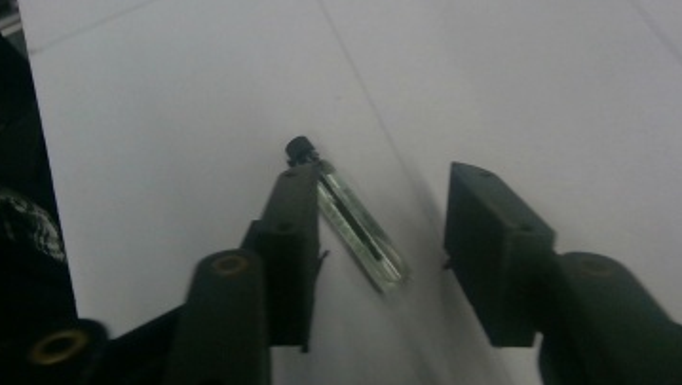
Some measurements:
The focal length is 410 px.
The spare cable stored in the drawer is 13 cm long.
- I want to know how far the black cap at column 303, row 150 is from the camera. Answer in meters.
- 0.124m from the camera.
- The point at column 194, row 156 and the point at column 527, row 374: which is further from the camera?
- It's the point at column 194, row 156.
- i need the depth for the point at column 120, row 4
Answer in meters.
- It's roughly 0.154m from the lens.
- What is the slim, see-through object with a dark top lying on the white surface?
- A small capped vial
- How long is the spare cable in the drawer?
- The spare cable in the drawer is 13 cm long.
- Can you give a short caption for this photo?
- Gripper poised over a capped vial
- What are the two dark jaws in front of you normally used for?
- Gripping and picking up objects
